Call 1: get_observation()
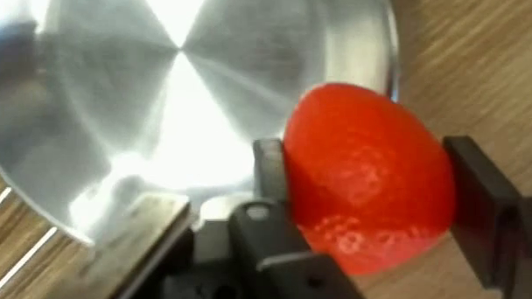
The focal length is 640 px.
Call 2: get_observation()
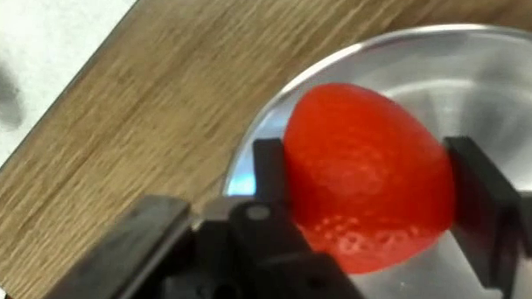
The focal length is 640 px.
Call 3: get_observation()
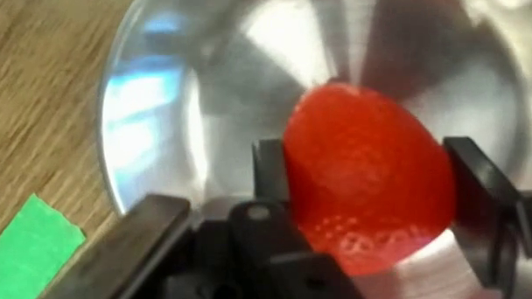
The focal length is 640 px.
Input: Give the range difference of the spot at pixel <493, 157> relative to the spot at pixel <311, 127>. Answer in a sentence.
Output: The depth of the spot at pixel <493, 157> minus the depth of the spot at pixel <311, 127> comes out to 28 mm.
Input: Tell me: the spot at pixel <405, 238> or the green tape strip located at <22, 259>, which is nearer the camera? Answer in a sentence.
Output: Between the green tape strip located at <22, 259> and the spot at pixel <405, 238>, the nearer to the camera turns out to be the spot at pixel <405, 238>.
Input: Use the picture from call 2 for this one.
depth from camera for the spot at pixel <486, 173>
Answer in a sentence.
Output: The camera is separated from the spot at pixel <486, 173> by 149 mm.
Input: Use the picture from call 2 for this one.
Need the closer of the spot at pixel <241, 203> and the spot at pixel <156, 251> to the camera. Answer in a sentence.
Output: Between the spot at pixel <156, 251> and the spot at pixel <241, 203>, the nearer to the camera turns out to be the spot at pixel <156, 251>.
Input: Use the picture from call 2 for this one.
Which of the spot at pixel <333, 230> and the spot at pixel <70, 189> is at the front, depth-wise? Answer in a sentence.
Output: Between the spot at pixel <333, 230> and the spot at pixel <70, 189>, the one more in the foreground is the spot at pixel <333, 230>.
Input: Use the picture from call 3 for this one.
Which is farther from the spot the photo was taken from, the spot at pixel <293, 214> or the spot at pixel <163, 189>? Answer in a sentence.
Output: Between the spot at pixel <293, 214> and the spot at pixel <163, 189>, the one lying at greater depth is the spot at pixel <163, 189>.
